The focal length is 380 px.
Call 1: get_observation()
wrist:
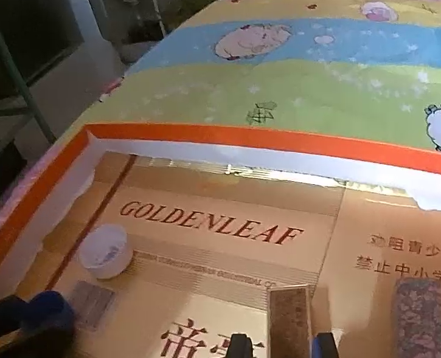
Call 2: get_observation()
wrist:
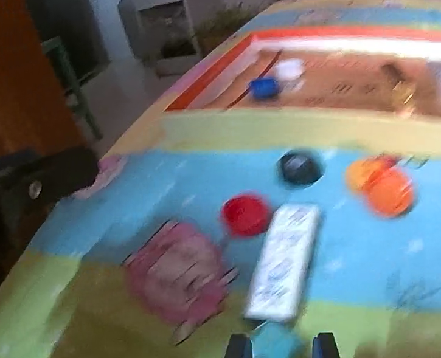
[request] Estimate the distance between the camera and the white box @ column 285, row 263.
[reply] Approximately 19.4 cm.
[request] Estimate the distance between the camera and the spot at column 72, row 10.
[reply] Approximately 255.5 cm.
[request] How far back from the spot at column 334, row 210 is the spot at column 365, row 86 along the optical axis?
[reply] Approximately 11.9 cm.
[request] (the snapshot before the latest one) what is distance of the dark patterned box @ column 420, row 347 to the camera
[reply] Approximately 11.0 cm.
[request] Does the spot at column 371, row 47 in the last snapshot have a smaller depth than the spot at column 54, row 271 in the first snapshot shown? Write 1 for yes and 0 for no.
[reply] 0
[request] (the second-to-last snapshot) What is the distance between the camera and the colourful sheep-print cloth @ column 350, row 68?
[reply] Approximately 30.9 cm.
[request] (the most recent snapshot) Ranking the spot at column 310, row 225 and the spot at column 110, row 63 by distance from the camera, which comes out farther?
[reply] The spot at column 110, row 63.
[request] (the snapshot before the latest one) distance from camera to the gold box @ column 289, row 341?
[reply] Approximately 12.7 cm.
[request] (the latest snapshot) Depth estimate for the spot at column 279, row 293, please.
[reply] Approximately 18.0 cm.
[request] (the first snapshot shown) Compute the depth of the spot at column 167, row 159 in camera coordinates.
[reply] Approximately 25.5 cm.
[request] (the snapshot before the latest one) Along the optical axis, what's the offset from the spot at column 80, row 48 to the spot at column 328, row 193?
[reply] Approximately -229.5 cm.
